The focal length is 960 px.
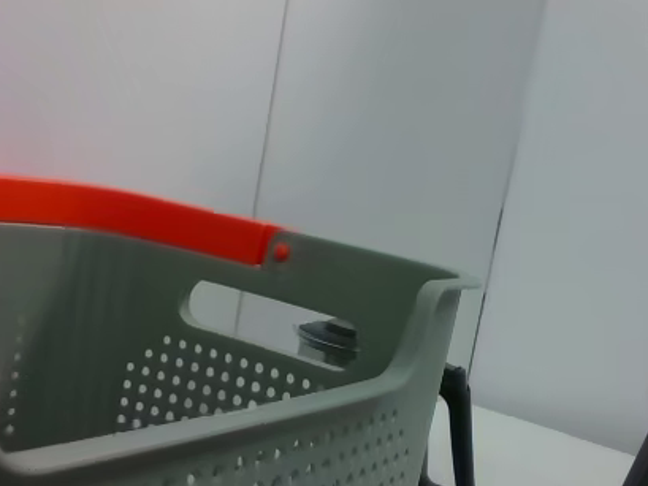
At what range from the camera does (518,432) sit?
0.923m

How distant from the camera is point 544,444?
89.9 cm

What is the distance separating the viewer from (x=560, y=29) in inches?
39.42

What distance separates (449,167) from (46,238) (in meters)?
0.490

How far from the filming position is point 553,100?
100.3 centimetres

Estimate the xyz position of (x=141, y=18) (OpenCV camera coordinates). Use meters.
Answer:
(-0.106, -0.132, 0.581)

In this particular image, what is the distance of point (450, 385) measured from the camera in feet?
2.053

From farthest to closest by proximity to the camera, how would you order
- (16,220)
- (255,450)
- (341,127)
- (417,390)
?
(341,127), (16,220), (417,390), (255,450)

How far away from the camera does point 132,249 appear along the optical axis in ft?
1.760

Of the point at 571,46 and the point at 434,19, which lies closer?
the point at 434,19

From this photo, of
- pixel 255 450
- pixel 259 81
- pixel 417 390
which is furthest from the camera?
pixel 259 81

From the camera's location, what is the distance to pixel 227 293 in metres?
0.699

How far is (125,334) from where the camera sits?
53.9 centimetres

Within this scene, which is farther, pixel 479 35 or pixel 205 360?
pixel 479 35

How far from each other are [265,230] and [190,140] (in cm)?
15.0

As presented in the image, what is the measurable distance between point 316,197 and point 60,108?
0.258 metres

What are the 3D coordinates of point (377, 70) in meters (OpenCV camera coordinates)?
(0.044, -0.141, 0.796)

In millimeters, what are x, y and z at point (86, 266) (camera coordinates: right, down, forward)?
(-131, 13, 538)

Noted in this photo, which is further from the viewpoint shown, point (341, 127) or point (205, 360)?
point (341, 127)

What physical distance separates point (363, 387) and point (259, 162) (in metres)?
0.379

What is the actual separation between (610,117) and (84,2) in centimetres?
59.9

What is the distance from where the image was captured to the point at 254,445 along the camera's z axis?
28.9 cm

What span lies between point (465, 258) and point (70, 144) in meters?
0.533
